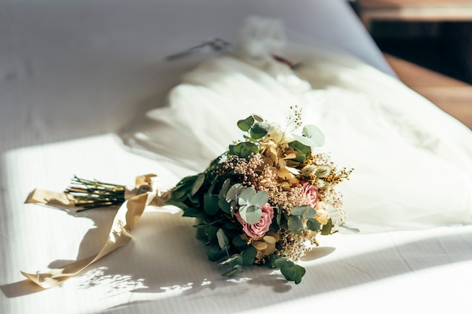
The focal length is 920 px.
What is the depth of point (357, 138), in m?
1.43
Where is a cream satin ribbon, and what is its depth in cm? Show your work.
Position in the image: (114, 233)
Endpoints: (22, 274), (167, 191)
Span in pixels = sqrt((167 - 22)^2 + (274 - 191)^2) = 167 px
Real span: about 23.5 cm
Depth = focal length * real span / span in pixels = 920 * 23.5 / 167 = 129.5 cm
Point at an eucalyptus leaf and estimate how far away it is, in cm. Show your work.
Position in the image: (311, 136)
Endpoints: (292, 135), (323, 138)
Span in pixels = sqrt((323 - 292)^2 + (138 - 135)^2) = 31 px
Real span: about 4.3 cm
Depth = focal length * real span / span in pixels = 920 * 4.3 / 31 = 127.6 cm
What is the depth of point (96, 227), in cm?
131.0
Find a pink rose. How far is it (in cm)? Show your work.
Position in the image: (259, 224)
Endpoints: (244, 233), (273, 212)
Span in pixels = sqrt((273 - 244)^2 + (233 - 212)^2) = 36 px
Real span: about 4.6 cm
Depth = focal length * real span / span in pixels = 920 * 4.6 / 36 = 117.6 cm
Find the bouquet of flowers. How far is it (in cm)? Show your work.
Position in the image: (231, 201)
Endpoints: (25, 273), (348, 176)
Span in pixels = sqrt((348 - 25)^2 + (273 - 176)^2) = 337 px
Real span: about 45.5 cm
Depth = focal length * real span / span in pixels = 920 * 45.5 / 337 = 124.2 cm
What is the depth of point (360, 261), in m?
1.24
